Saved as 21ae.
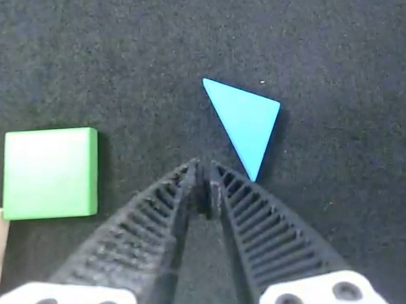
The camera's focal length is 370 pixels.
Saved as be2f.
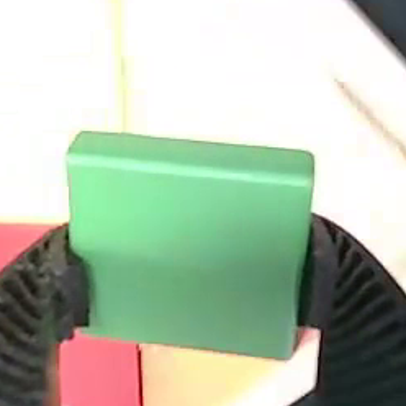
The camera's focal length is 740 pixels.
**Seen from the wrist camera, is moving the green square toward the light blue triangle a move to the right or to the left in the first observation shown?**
right

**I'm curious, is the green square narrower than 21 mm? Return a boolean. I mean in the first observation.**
false

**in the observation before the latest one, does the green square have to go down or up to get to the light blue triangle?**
up

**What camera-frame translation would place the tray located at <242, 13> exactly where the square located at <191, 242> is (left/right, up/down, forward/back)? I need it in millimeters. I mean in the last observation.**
9 mm left, 42 mm down and 34 mm back

